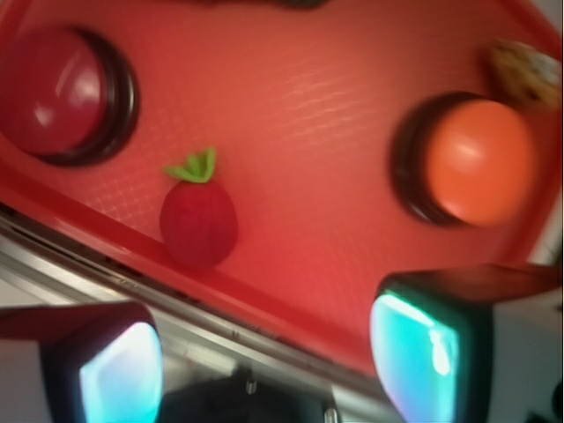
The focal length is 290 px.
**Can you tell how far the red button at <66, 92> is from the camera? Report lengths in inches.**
5.6

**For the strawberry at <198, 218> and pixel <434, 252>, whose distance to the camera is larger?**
pixel <434, 252>

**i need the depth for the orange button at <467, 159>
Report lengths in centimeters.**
15.6

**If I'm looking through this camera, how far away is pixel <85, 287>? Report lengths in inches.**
6.8

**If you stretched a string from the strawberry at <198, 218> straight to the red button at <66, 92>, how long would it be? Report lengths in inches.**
3.7

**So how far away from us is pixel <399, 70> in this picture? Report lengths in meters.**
0.178

